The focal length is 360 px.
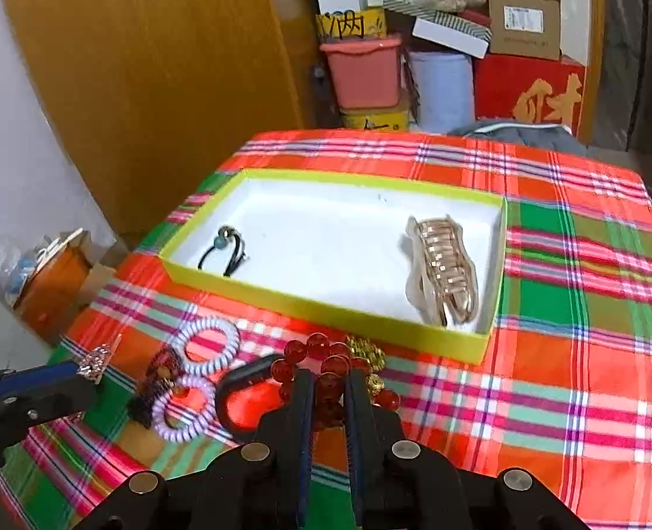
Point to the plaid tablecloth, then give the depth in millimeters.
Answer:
[592,365], 193 millimeters

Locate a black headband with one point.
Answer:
[239, 394]

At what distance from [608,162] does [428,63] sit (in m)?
1.050

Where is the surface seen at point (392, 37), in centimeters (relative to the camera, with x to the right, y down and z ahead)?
(18.2, -63.3, 85.2)

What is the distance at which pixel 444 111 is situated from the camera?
976 millimetres

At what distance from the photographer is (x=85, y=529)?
0.139ft

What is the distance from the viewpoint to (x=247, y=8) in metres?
0.607

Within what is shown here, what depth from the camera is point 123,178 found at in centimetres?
99.6

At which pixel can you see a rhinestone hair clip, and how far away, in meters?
(95, 362), 0.172 meters

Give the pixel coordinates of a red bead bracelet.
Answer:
(326,367)

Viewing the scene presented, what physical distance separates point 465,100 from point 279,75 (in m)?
0.573

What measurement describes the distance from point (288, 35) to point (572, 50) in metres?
0.964

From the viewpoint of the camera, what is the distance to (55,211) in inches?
37.50

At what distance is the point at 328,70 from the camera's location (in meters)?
0.922

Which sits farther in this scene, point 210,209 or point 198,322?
point 210,209

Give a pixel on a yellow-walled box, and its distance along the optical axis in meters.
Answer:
(328, 309), 0.237 meters

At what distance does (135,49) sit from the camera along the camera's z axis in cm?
67.8

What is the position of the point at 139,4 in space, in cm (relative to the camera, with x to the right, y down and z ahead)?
(-42.0, -60.5, 58.6)

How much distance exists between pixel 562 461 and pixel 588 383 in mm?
59

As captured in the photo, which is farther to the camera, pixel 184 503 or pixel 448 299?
pixel 448 299

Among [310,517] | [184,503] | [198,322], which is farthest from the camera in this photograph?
[198,322]

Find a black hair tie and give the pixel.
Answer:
[221, 243]

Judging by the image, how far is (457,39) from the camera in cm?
80.6
